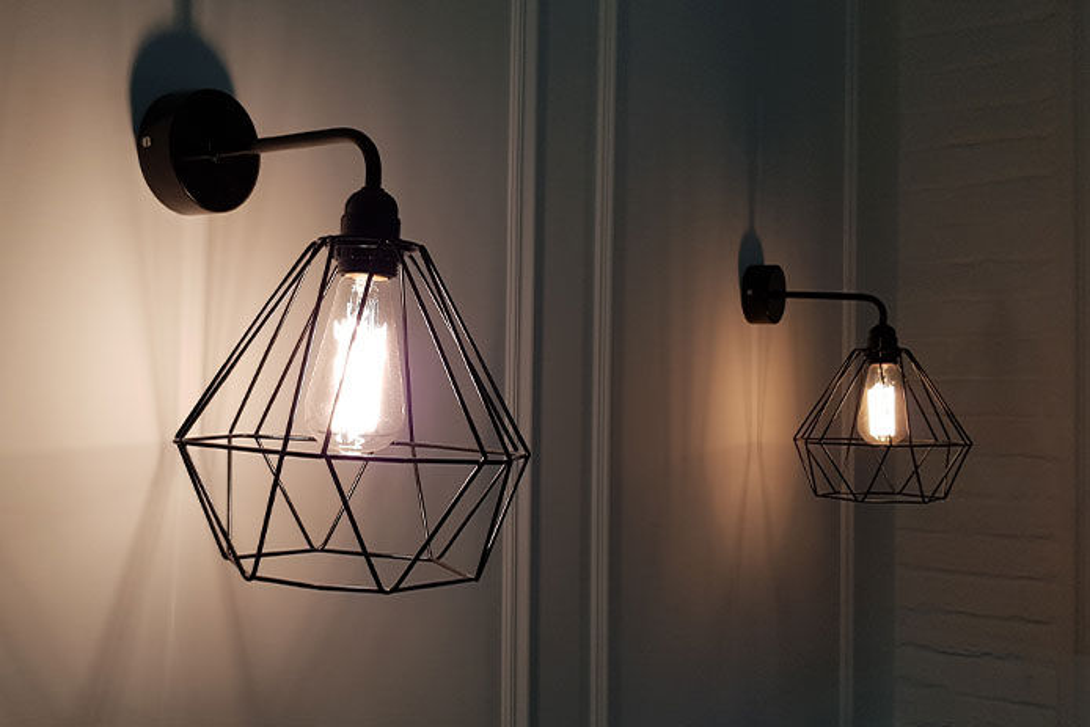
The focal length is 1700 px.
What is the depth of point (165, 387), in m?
1.205
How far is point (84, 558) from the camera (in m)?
1.148
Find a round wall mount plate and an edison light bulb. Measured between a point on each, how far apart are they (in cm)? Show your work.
Round wall mount plate: pixel (195, 151), depth ~ 118.4 cm
Edison light bulb: pixel (358, 368), depth ~ 106.7 cm
Gap across the image ~ 19.7 cm
Depth gap = 118.4 - 106.7 = 11.7 cm
Distance = sqrt(gap across the image**2 + depth gap**2) = sqrt(19.7**2 + 11.7**2) = 22.9 cm
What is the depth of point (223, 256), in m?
1.251
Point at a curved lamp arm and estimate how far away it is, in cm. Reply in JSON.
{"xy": [308, 143], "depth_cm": 113.9}
